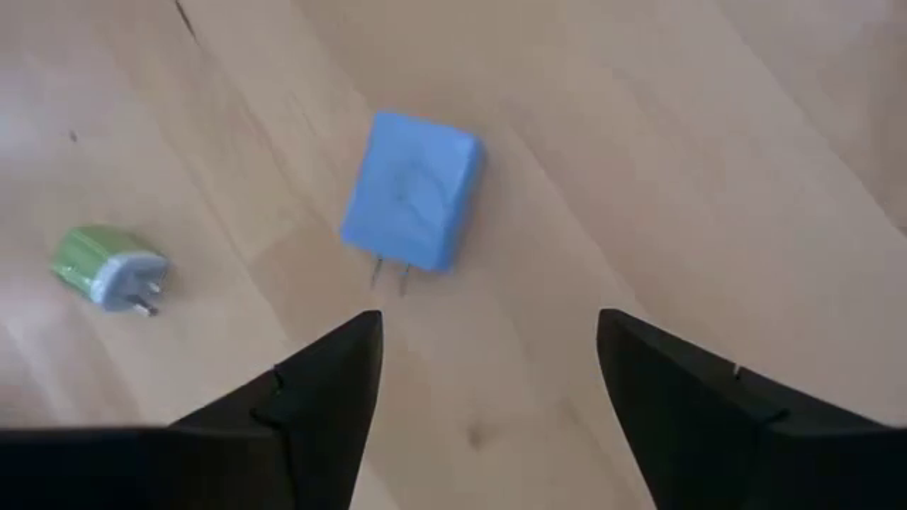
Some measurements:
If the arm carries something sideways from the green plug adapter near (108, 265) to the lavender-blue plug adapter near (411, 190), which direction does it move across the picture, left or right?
Right
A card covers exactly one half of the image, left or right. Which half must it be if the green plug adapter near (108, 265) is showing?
Right
